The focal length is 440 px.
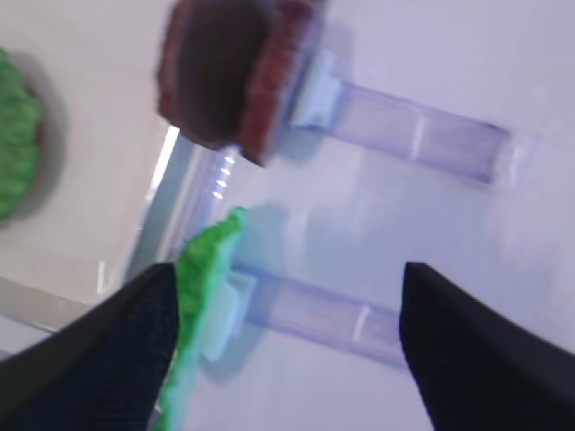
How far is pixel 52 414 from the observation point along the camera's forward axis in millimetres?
60

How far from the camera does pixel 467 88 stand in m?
0.25

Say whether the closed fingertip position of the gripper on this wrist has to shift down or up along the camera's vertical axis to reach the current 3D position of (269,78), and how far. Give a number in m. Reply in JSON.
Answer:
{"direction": "up", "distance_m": 0.070}

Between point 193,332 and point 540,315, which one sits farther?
point 540,315

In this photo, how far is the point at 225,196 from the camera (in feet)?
0.87

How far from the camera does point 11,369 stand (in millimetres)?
69

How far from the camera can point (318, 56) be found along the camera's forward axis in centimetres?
21.8

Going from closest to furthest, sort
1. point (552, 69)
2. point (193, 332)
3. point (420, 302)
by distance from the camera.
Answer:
point (420, 302) < point (193, 332) < point (552, 69)

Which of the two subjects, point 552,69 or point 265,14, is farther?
point 552,69

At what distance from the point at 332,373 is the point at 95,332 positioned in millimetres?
217

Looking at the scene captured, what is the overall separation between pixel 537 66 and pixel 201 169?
20.1 centimetres

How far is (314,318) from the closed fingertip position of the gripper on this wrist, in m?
0.15

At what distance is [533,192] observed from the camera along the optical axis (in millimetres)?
255

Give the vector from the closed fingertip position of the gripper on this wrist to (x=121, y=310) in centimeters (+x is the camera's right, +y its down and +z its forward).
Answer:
(-3.4, -0.3, -3.2)

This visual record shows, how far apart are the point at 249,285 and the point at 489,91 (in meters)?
0.18

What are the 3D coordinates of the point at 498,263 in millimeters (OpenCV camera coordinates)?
(123, 36, 261)

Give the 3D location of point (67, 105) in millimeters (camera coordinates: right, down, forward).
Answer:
(-134, -58, 268)

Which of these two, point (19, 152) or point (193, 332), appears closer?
point (193, 332)

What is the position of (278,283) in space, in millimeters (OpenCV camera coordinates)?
(-7, 50, 268)

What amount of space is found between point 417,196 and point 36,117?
0.23m

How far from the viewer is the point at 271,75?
0.16m

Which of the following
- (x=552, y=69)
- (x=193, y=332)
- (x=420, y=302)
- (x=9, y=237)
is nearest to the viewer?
(x=420, y=302)

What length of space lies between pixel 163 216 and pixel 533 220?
0.22m

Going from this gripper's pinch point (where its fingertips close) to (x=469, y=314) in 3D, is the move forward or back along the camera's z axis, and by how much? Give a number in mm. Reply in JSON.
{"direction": "back", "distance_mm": 33}

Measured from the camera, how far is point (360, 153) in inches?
10.17

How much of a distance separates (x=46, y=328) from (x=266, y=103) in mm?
213

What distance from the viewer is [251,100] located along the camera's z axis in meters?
0.16
